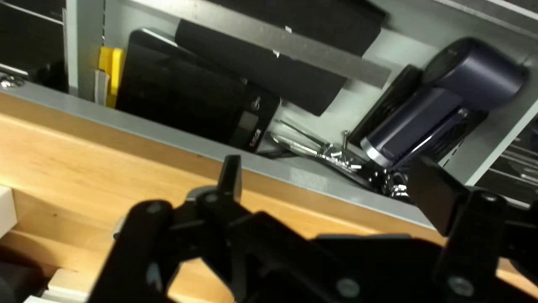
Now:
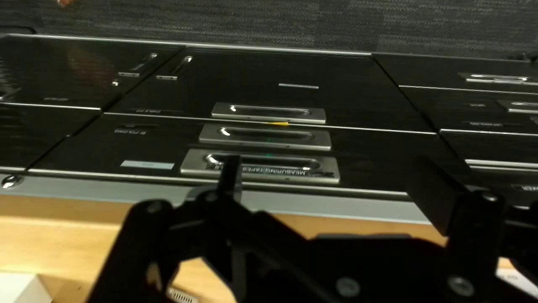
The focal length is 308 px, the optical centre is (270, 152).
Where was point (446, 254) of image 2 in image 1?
on the gripper
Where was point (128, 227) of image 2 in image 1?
on the gripper
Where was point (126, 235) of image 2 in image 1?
on the gripper
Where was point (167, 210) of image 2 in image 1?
on the gripper
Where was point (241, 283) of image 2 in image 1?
on the gripper
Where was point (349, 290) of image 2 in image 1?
on the gripper
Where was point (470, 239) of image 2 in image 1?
on the gripper
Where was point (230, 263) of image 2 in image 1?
on the gripper
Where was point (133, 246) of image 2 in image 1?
on the gripper
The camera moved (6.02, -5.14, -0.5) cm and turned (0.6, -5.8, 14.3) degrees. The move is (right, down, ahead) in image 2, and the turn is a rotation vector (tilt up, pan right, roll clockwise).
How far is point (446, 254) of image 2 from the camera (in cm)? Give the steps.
In image 1: it moves with the camera, so can't triangulate
Estimated depth ≈ 7.9 cm
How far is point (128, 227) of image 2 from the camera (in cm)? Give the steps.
In image 1: it moves with the camera, so can't triangulate
Estimated depth ≈ 9.6 cm
